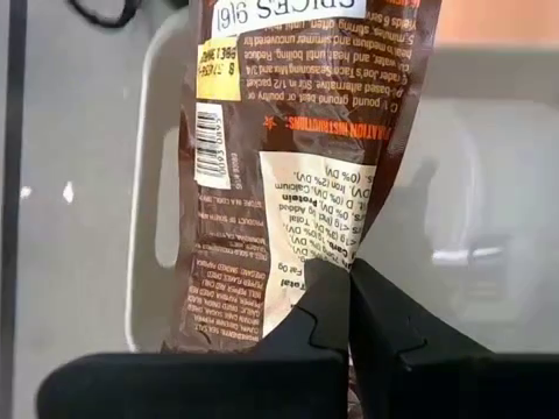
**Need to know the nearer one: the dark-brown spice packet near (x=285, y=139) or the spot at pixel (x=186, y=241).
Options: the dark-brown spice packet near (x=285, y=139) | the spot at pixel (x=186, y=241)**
the dark-brown spice packet near (x=285, y=139)

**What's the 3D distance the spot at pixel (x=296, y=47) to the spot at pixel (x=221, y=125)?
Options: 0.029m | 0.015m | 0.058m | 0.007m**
0.029m

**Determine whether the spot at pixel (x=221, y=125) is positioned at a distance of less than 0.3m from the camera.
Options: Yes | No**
Yes

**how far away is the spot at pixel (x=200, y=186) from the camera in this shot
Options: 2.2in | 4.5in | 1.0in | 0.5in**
4.5in

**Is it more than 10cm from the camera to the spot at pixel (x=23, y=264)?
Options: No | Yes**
Yes

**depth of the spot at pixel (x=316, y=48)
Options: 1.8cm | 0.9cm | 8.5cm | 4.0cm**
8.5cm

